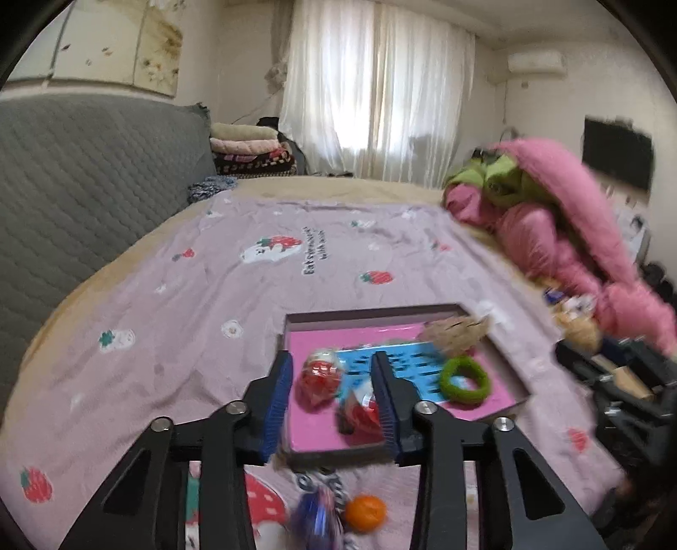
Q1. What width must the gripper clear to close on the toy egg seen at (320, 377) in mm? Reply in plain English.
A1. 45 millimetres

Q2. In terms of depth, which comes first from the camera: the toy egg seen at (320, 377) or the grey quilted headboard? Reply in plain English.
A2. The toy egg is nearer.

